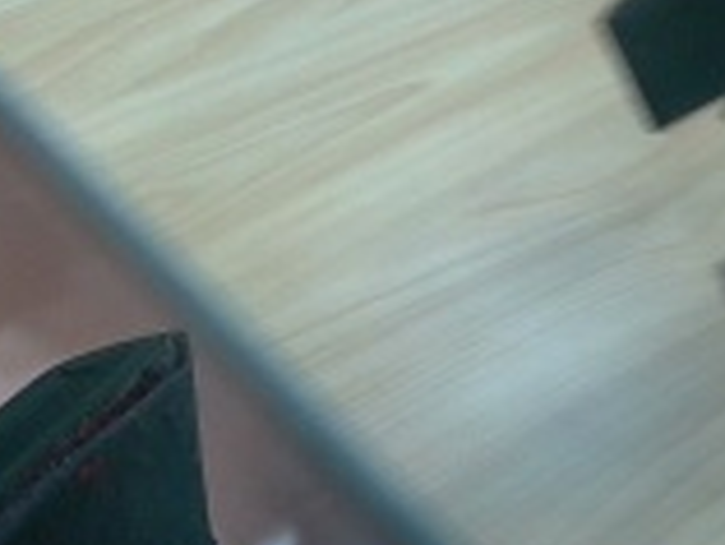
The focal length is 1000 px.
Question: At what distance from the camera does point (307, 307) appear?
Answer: 11.5 in.

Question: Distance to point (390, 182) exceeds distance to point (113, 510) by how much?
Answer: 9.6 in.

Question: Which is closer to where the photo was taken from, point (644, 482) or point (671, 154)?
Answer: Point (644, 482).

